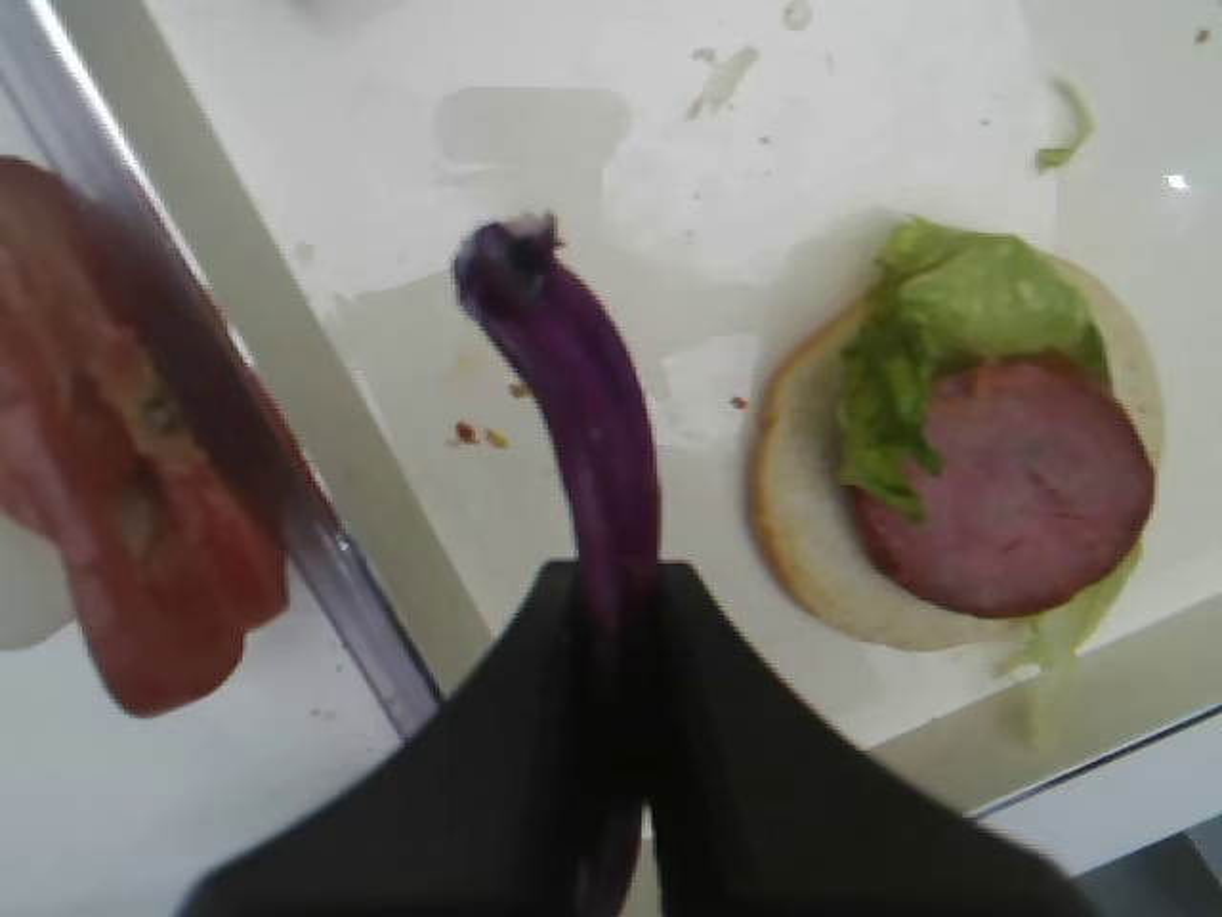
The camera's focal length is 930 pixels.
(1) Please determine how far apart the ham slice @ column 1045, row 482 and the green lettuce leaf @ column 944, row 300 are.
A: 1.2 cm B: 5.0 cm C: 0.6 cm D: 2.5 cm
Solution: B
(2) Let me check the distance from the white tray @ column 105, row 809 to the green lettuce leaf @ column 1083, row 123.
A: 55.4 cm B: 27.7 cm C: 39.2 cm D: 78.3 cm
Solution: B
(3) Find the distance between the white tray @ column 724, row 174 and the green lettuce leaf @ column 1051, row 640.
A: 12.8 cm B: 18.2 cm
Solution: A
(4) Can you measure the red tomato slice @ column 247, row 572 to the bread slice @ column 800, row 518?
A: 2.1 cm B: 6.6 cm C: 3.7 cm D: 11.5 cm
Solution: D
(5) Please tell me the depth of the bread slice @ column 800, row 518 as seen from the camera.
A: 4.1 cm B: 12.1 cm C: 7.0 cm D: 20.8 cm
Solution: D
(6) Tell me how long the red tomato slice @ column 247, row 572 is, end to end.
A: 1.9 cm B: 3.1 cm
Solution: B
